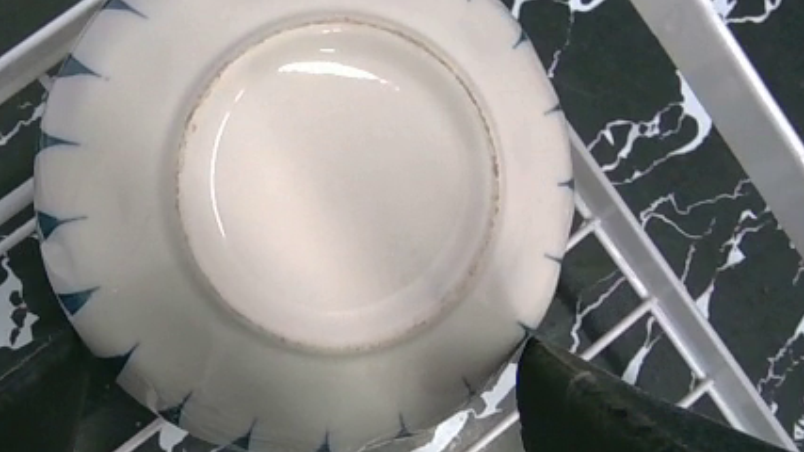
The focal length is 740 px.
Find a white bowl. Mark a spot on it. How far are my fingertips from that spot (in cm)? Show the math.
Where the fingertips would meet: at (297, 355), depth ≈ 14.9 cm
White bowl: at (305, 157), depth ≈ 12.5 cm
Ahead = object depth − fingertip depth = 12.5 − 14.9 = -2.4 cm
Right of the fingertips ≈ 0.2 cm
Down from the fingertips ≈ -3.6 cm
Straight-line distance = √(ahead² + right² + down²) = √((-2.4)² + 0.2² + (-3.6)²) = 4.3 cm
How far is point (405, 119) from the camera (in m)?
0.127
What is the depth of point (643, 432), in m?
0.093
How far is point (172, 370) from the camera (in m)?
0.130
